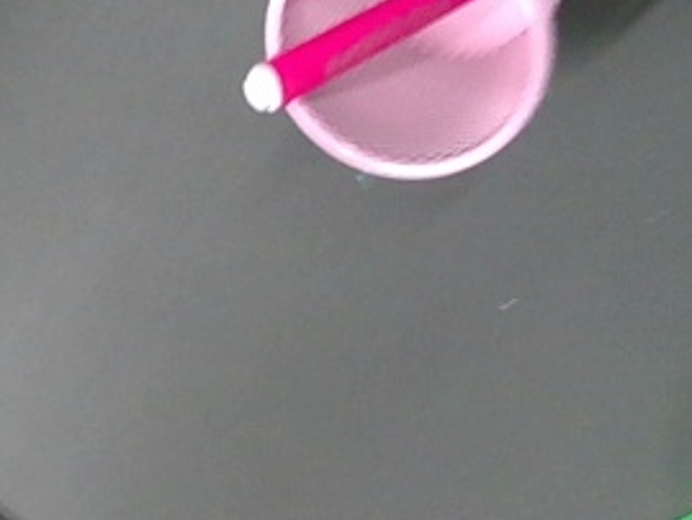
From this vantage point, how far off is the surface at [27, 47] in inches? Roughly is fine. ~19 in
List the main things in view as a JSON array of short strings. ["pink cup", "bright pink stick-like object with a white end", "grey surface"]
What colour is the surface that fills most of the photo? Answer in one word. Grey
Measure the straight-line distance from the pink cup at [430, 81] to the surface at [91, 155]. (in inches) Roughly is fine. ~8 in
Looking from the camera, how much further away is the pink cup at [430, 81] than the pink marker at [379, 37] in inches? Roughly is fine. ~2 in
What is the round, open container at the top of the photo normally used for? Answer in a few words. Holding drinks or small items
